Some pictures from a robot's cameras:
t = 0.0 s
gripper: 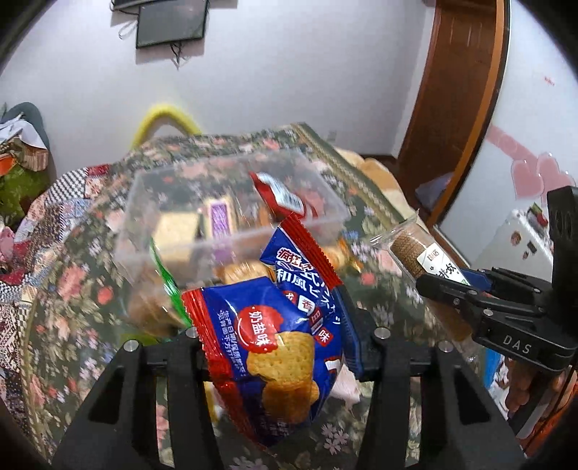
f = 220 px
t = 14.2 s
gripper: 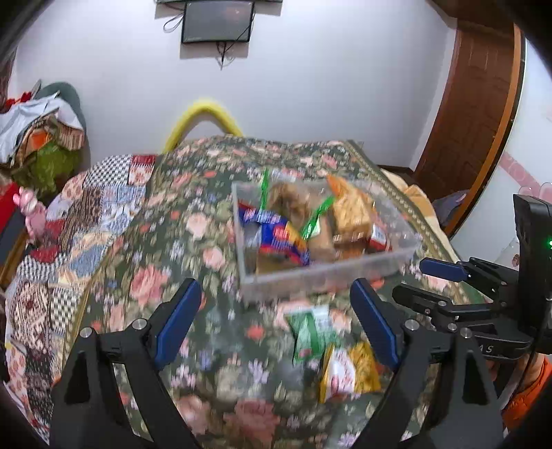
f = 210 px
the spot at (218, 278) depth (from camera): 27 centimetres
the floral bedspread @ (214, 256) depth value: 29 centimetres
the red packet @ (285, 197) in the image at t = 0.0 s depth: 26 centimetres
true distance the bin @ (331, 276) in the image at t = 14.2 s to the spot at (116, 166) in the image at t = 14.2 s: 84 centimetres
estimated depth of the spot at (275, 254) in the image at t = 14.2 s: 23 centimetres
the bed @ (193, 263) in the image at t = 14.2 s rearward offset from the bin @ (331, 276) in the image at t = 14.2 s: 4 centimetres
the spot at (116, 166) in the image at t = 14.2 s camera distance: 63 centimetres
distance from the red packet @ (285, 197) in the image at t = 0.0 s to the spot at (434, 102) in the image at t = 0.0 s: 210 centimetres
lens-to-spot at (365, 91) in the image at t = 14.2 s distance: 132 centimetres
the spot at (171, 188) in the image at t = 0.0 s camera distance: 29 centimetres
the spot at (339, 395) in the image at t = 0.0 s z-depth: 16 centimetres
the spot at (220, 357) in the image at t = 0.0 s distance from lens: 7 centimetres
